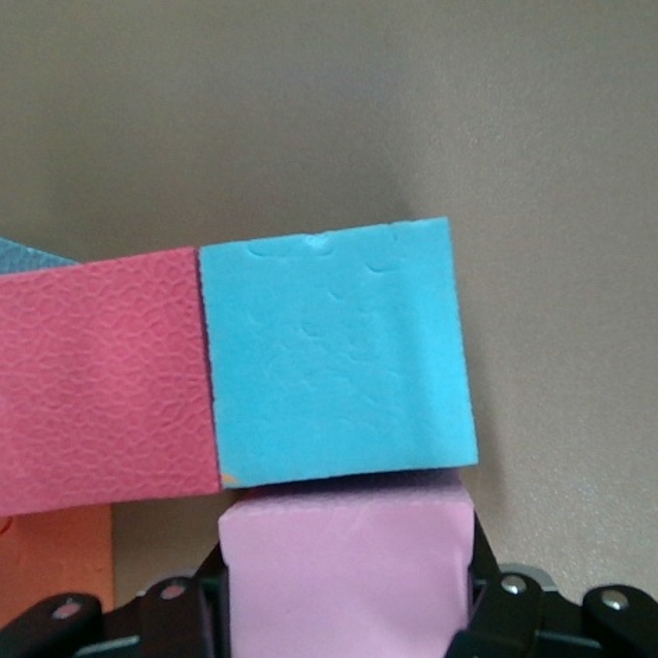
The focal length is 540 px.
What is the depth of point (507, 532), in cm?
17.8
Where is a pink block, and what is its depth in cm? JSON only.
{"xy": [349, 569], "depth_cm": 11.9}
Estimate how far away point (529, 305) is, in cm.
18.3
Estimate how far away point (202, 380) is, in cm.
12.8
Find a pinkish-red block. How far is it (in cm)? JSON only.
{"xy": [95, 390], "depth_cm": 13.0}
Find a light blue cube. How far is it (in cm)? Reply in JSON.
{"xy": [340, 379], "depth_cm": 12.5}
